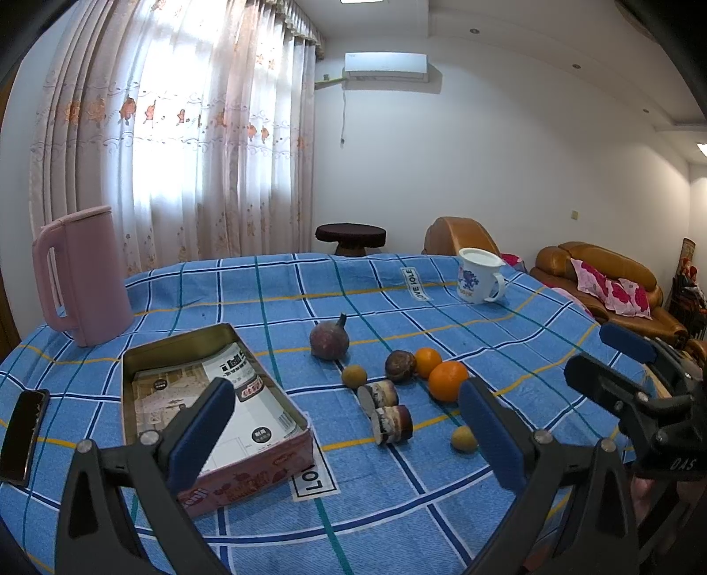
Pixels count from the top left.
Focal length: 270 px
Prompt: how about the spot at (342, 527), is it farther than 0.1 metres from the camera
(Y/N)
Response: Y

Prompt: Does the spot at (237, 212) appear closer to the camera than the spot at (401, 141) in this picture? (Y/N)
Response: Y

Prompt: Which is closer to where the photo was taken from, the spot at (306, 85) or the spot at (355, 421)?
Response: Pretty sure it's the spot at (355, 421).

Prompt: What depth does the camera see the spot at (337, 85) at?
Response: Roughly 2.09 metres.

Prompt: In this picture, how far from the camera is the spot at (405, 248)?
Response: 2.62 metres from the camera.

